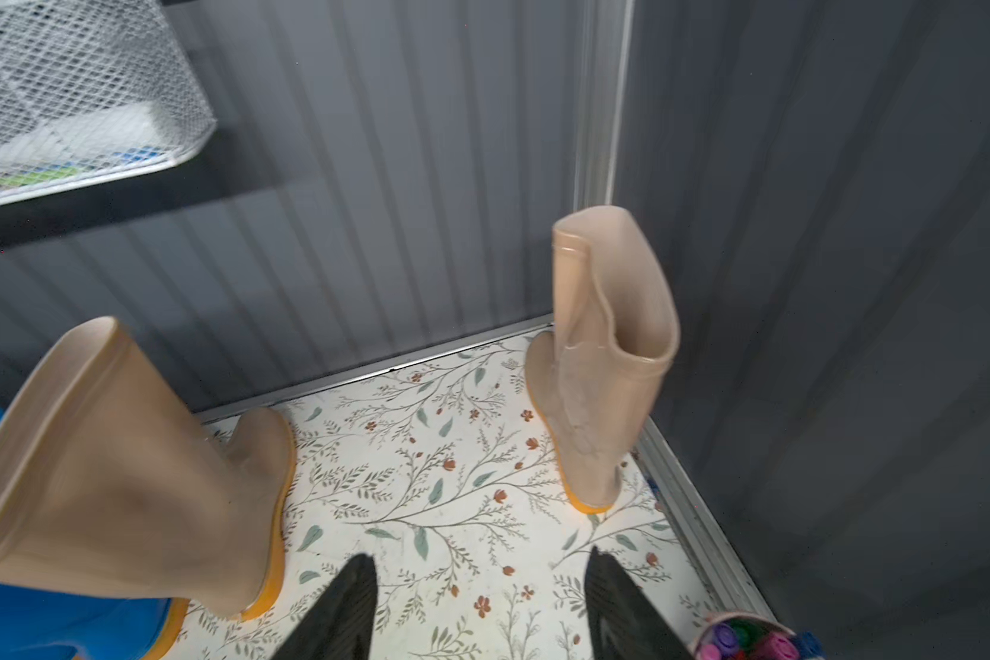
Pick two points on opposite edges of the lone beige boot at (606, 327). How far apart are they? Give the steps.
True size ≈ 27.3 cm
Endpoints: (570, 498), (631, 217)
Size in pixels = sqrt((631 - 570)^2 + (498 - 217)^2) = 288 px
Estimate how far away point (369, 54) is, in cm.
38.6
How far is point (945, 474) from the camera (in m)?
0.217
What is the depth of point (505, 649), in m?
0.368
